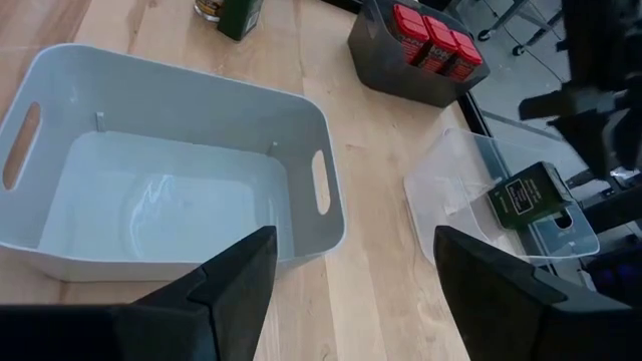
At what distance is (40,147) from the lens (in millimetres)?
200

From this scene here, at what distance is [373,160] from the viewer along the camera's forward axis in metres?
0.39

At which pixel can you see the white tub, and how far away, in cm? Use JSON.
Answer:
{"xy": [161, 201], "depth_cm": 25.8}

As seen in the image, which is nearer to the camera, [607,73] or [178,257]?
[178,257]

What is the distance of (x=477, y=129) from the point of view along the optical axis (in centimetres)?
52.0

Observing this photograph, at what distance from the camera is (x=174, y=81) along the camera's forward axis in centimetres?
24.0

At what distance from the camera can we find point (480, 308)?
0.08 metres

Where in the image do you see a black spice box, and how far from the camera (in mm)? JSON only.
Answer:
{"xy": [527, 196], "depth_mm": 401}

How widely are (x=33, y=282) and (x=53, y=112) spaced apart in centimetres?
10.8

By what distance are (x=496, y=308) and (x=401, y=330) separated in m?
0.25

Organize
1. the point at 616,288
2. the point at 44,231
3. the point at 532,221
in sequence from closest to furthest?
1. the point at 44,231
2. the point at 532,221
3. the point at 616,288

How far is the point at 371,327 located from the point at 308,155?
6.27 inches

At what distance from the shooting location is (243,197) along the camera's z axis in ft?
0.96

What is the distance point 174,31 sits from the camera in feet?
1.18

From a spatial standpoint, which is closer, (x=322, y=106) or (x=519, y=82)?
(x=322, y=106)

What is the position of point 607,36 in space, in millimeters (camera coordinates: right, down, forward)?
(253, -130, 286)

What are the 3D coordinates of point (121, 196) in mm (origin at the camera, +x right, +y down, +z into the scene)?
(-155, 10, 247)

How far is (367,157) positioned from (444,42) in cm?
21.6

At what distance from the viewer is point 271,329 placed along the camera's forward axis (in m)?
0.24
